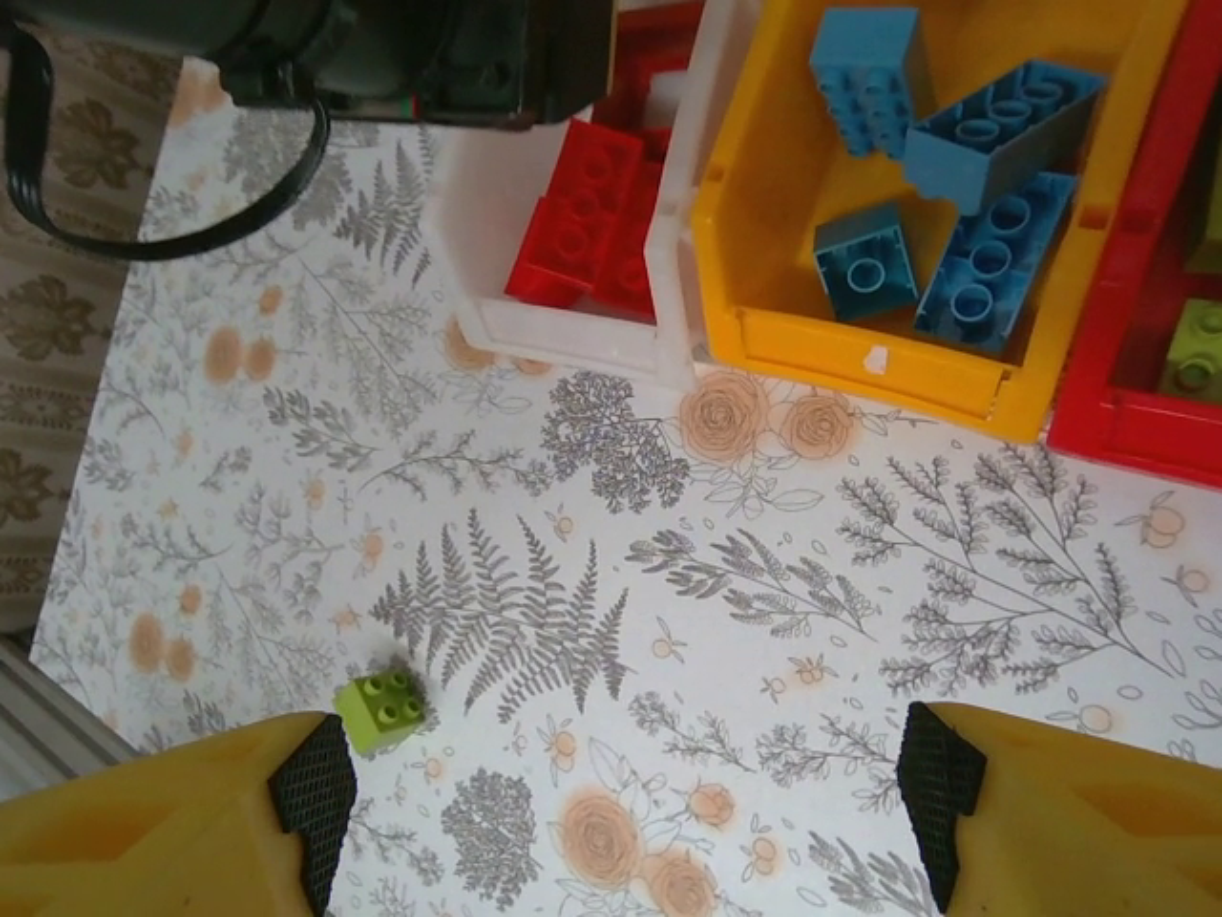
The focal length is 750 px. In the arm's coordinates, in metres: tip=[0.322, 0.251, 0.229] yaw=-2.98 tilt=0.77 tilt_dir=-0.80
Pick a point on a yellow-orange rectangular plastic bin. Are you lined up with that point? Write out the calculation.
Yellow-orange rectangular plastic bin: at (783, 176)
Spot straight below the gripper: (898, 635)
Offset right in the image ≈ -0.019 m
Offset up in the image ≈ 0.167 m
Image right, in the arm's axes = (cos(yaw), sin(yaw)) = (cos(-2.98), sin(-2.98)) = (-0.987, -0.161)
Image up, in the arm's axes = (-sin(yaw), cos(yaw)) = (0.161, -0.987)
Move = offset right × image right + offset up × image up = -0.019 × (-0.987, -0.161) + 0.167 × (0.161, -0.987) = (0.046, -0.162) m
New position = tip + move = (0.322, 0.251) + (0.046, -0.162) = (0.368, 0.089) m
Distance to move = √(0.046² + (-0.162)²) = 0.168 m
Lined up (within 0.02 m)? 0.168 ≥ 0.02, so no
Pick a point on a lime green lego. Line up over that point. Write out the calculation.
Lime green lego: at (379, 707)
Spot straight below the gripper: (898, 635)
Offset right in the image ≈ -0.239 m
Offset up in the image ≈ -0.037 m
Image right, in the arm's axes = (cos(yaw), sin(yaw)) = (cos(-2.98), sin(-2.98)) = (-0.987, -0.161)
Image up, in the arm's axes = (-sin(yaw), cos(yaw)) = (0.161, -0.987)
Move = offset right × image right + offset up × image up = -0.239 × (-0.987, -0.161) + (-0.037) × (0.161, -0.987) = (0.230, 0.075) m
New position = tip + move = (0.322, 0.251) + (0.230, 0.075) = (0.552, 0.326) m
Distance to move = √(0.230² + 0.075²) = 0.242 m
Lined up before the move (within 0.02 m)? 0.242 ≥ 0.02, so no
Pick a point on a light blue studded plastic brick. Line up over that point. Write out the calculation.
Light blue studded plastic brick: at (867, 58)
Spot straight below the gripper: (898, 635)
Offset right in the image ≈ 0.017 m (measured parallel to the ground, though from here the point appears left of the landing spot)
Offset up in the image ≈ 0.187 m
Image right, in the arm's axes = (cos(yaw), sin(yaw)) = (cos(-2.98), sin(-2.98)) = (-0.987, -0.161)
Image up, in the arm's axes = (-sin(yaw), cos(yaw)) = (0.161, -0.987)
Move = offset right × image right + offset up × image up = 0.017 × (-0.987, -0.161) + 0.187 × (0.161, -0.987) = (0.013, -0.187) m
New position = tip + move = (0.322, 0.251) + (0.013, -0.187) = (0.335, 0.064) m
Distance to move = √(0.013² + (-0.187)²) = 0.187 m
Lined up before the move (within 0.02 m)? 0.187 ≥ 0.02, so no
